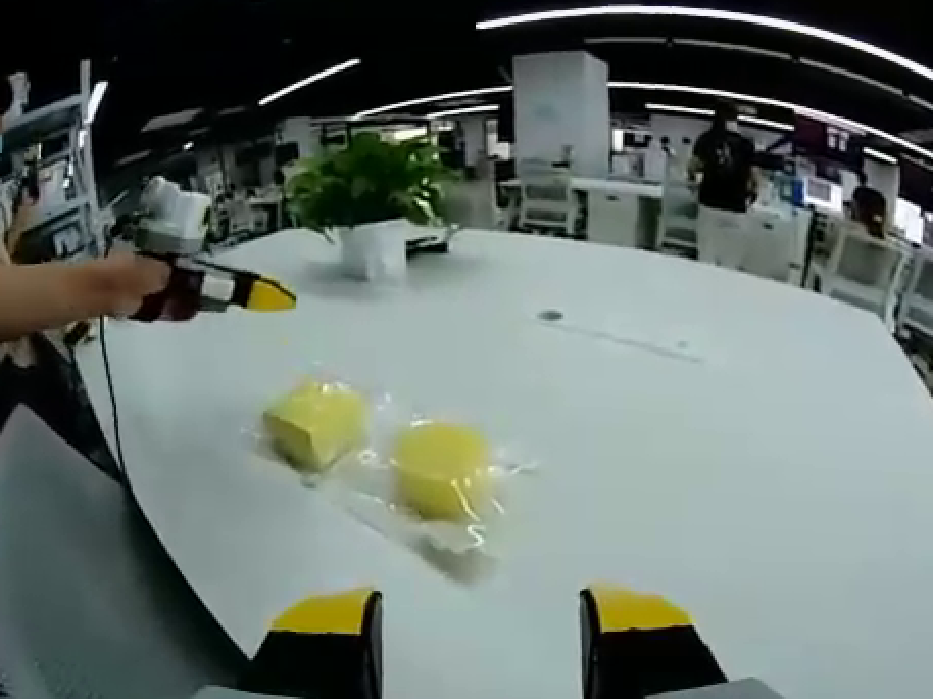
Q1. What would you say the width of the yellow block located at [442, 460] is? Answer in millimetres. Digits only.
A1. 72

Q2. ok so the yellow block located at [442, 460] and the white pot, which one is further away from the camera in this shot
A2. white pot

Q3. Estimate how far from the lens the potted plant is. Answer in millimetres. Digits only.
A3. 734

